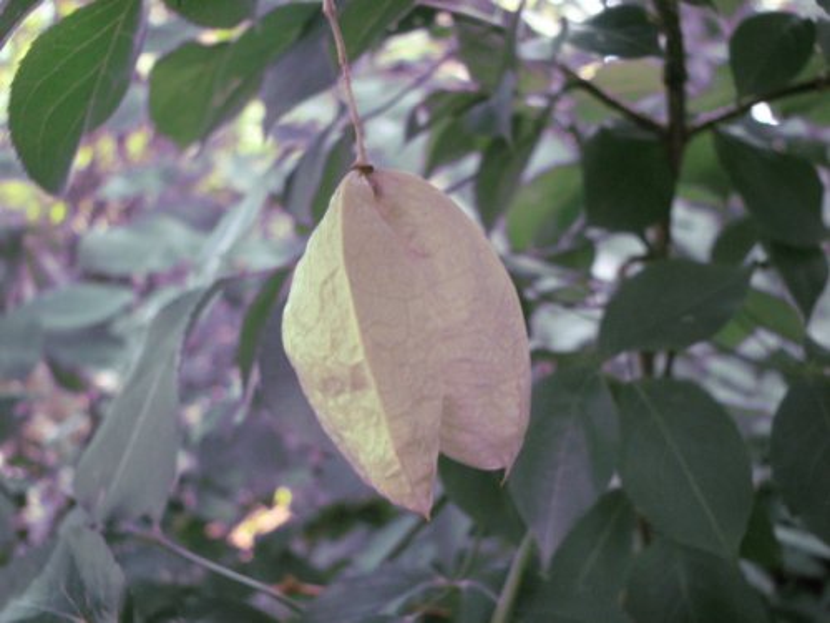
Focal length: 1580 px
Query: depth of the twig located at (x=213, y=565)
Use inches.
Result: 13 in.
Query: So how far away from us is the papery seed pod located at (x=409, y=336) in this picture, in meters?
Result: The depth is 0.24 m.
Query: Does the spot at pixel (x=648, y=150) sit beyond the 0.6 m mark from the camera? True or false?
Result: False.
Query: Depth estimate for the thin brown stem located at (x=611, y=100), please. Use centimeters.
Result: The camera is 37 cm from the thin brown stem located at (x=611, y=100).
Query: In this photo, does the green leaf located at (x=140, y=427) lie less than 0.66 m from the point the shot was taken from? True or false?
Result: True.
